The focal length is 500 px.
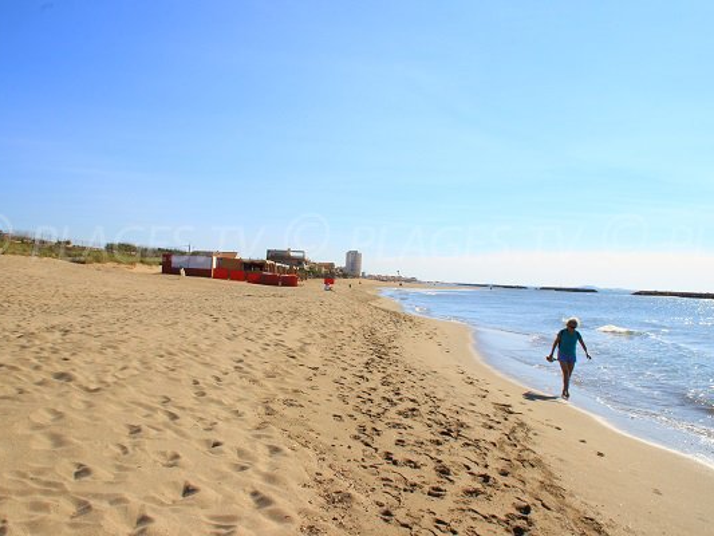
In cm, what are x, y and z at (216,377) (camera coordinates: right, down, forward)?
(-186, 144, 651)

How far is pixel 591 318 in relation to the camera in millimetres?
39348

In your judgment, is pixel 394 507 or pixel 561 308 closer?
pixel 394 507

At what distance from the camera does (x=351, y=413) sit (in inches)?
232

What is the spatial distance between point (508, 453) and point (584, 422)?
3082mm

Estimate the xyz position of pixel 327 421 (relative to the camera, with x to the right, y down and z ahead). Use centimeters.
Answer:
(-33, 169, 546)

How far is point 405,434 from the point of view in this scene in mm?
5372

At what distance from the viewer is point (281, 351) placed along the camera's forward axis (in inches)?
349

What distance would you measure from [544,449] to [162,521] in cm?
453

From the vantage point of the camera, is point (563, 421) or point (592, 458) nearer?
point (592, 458)

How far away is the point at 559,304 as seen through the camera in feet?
215

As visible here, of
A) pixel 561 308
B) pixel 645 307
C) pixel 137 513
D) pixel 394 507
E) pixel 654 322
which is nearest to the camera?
pixel 137 513

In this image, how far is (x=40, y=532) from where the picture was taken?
8.81ft

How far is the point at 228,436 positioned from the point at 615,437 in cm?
563

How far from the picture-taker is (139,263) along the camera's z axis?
45.2 metres

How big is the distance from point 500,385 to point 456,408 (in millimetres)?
3354

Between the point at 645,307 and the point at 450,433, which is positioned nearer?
the point at 450,433

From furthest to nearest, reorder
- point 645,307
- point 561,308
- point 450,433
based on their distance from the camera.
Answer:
point 645,307 → point 561,308 → point 450,433

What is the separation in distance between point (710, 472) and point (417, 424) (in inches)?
142

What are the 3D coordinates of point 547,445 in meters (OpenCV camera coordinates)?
(2.32, 2.17, 6.11)

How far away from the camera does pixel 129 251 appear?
5331 cm

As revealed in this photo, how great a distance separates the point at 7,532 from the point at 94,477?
0.73 metres

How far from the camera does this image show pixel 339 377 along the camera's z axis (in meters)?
7.68
